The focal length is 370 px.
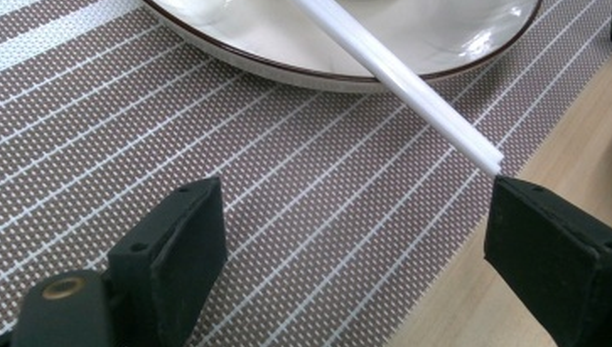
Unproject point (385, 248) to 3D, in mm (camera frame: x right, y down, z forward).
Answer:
(26, 25, 121)

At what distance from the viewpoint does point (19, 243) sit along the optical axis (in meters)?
0.107

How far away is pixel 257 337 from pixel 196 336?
17 millimetres

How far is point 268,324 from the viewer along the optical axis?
0.349 ft

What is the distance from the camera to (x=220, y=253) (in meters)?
0.096

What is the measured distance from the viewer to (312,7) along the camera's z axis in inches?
4.33

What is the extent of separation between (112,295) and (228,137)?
7.5 centimetres

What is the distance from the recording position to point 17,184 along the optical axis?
0.373ft

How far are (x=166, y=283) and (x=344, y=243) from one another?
66mm

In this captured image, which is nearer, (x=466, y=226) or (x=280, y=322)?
(x=280, y=322)

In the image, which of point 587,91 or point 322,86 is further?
point 587,91

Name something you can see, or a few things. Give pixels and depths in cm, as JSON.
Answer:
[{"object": "white chopsticks", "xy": [402, 78], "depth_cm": 10.0}, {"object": "striped placemat", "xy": [132, 125], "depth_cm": 12.7}]

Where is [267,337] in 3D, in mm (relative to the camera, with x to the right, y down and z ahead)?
(-11, 47, 105)

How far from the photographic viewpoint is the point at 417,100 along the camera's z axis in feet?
0.300

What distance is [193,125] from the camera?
0.130 metres

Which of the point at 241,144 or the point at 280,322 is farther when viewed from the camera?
the point at 241,144

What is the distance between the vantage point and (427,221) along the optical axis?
127mm

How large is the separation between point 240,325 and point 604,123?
0.177m
